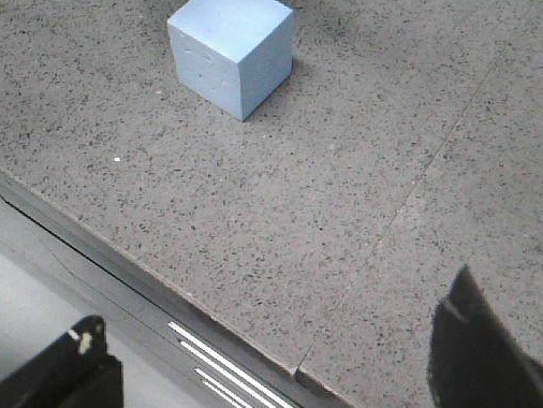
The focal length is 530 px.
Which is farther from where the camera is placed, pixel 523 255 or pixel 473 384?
pixel 523 255

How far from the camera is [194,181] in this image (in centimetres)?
35.1

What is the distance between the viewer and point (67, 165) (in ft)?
1.168

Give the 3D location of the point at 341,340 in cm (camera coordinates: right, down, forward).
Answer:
(4.0, 7.8, 30.2)

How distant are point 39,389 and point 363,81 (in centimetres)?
35.0

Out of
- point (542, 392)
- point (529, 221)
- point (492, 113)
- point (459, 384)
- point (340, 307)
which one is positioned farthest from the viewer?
point (492, 113)

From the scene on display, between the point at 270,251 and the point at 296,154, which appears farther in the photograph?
the point at 296,154

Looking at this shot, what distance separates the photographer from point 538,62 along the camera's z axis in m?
0.405

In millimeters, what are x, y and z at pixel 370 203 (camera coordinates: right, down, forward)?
(65, 0, 345)

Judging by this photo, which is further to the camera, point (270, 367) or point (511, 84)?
point (511, 84)

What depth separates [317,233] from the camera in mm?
335

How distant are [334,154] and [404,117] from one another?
60 millimetres

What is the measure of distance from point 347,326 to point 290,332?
33mm

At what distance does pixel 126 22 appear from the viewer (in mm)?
420

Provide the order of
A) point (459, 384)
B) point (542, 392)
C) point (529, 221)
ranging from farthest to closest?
point (529, 221) > point (459, 384) > point (542, 392)

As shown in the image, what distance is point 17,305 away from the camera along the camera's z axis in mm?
1188

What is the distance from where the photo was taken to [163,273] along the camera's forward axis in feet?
1.050

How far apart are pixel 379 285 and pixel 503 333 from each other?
0.730 ft

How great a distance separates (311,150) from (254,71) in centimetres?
6.6

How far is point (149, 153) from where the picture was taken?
1.186 feet

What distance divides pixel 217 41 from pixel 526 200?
22.3 cm

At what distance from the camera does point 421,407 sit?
286 millimetres

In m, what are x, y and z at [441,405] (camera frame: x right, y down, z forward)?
(0.035, 0.041, 0.109)
